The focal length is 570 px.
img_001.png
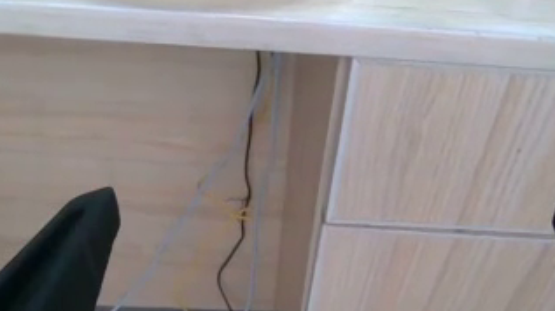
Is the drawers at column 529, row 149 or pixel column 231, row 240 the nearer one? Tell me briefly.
The drawers at column 529, row 149, I think.
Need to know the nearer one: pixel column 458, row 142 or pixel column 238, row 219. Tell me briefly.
Closer: pixel column 458, row 142
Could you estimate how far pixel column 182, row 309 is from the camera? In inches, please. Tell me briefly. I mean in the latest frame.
Depth: 49.4 in.
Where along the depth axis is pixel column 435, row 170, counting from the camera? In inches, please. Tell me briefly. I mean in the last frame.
Depth: 14.9 in.
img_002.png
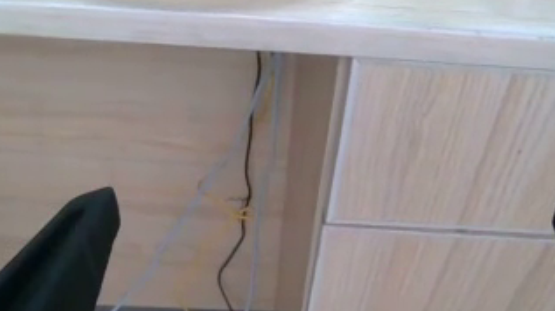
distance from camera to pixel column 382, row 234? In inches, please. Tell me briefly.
About 16.7 in.
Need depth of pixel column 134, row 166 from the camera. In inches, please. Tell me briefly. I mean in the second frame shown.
About 40.1 in from the camera.
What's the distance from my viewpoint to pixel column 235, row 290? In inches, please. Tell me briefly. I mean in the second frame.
48.1 in or so.
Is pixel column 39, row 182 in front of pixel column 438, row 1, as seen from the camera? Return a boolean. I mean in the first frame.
False
